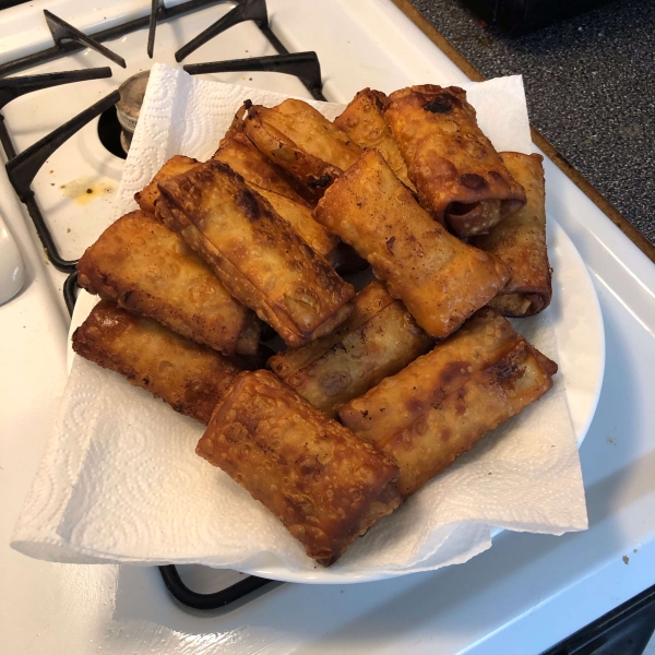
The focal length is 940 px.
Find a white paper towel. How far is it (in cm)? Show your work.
Pixel: (200, 505)
Endpoints: (60, 418), (571, 431)
Span in pixels = √((571 − 60)² + (431 − 418)²) = 511 px
True span ≈ 23.9 cm
Depth = focal length × true span ÷ span in pixels = 940 × 23.9 ÷ 511 = 44.0 cm
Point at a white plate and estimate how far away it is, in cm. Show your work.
Pixel: (570, 361)
Endpoints: (247, 571), (600, 322)
Span in pixels = √((600 − 247)² + (571 − 322)²) = 432 px
True span ≈ 22.3 cm
Depth = focal length × true span ÷ span in pixels = 940 × 22.3 ÷ 432 = 48.5 cm
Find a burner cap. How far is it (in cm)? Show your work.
Pixel: (130, 105)
Endpoints: (123, 149), (137, 73)
Span in pixels = √((137 − 123)² + (149 − 73)²) = 77 px
True span ≈ 4.8 cm
Depth = focal length × true span ÷ span in pixels = 940 × 4.8 ÷ 77 = 58.6 cm
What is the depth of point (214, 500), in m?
0.45
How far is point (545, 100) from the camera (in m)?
0.74
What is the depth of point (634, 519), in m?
0.47
